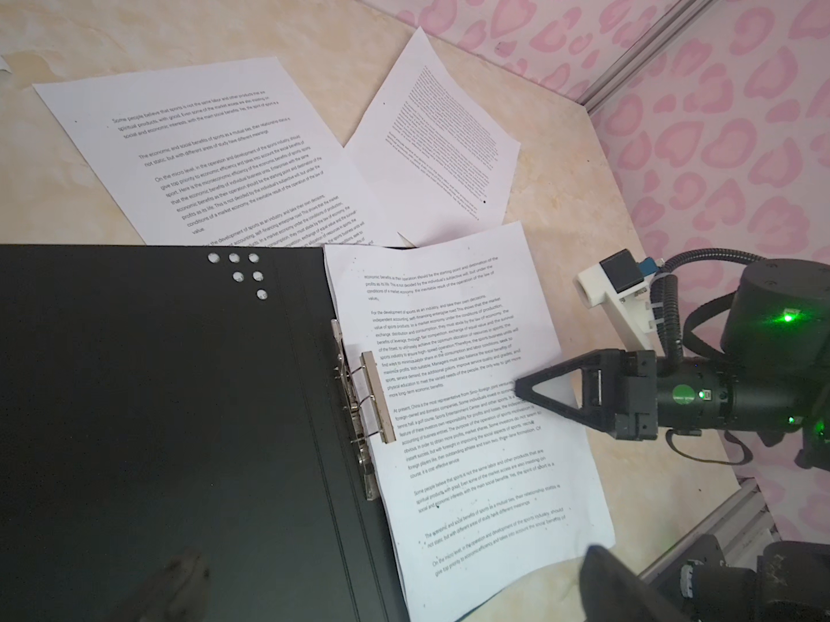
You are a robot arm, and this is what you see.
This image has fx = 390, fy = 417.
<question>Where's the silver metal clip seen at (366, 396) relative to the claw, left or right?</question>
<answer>left</answer>
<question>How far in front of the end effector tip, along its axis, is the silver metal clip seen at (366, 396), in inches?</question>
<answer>about 7.7 in</answer>
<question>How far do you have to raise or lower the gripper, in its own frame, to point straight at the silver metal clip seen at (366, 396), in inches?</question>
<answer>down 3.3 in</answer>
